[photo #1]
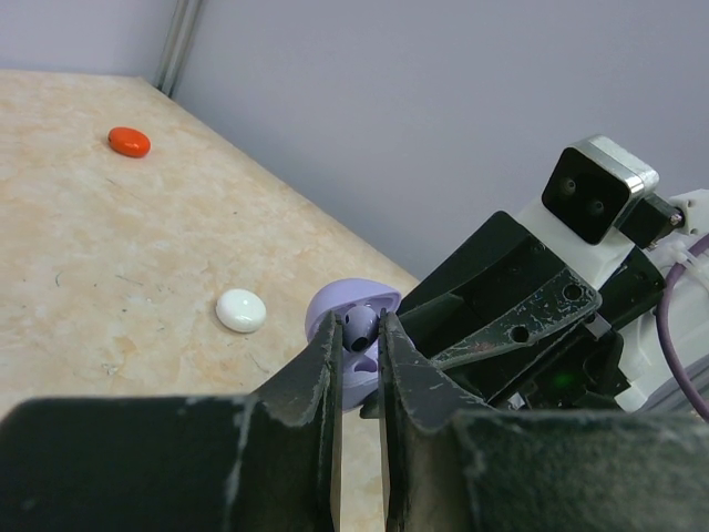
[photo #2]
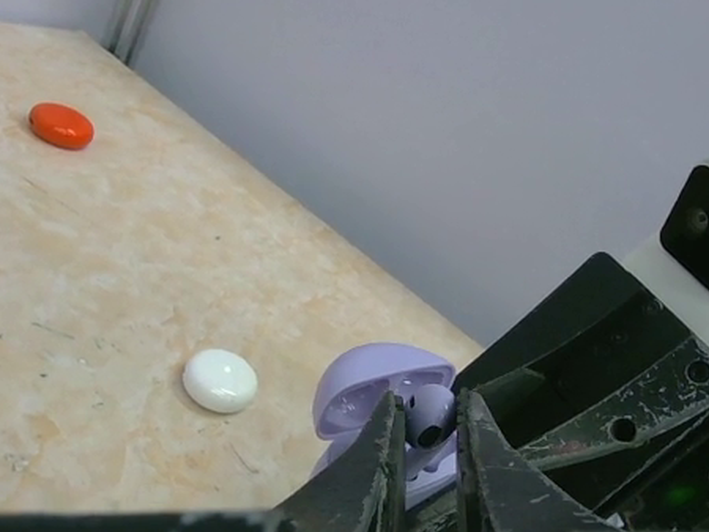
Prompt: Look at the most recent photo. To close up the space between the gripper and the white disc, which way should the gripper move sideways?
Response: Left.

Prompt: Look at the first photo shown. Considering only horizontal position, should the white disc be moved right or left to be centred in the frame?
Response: Right.

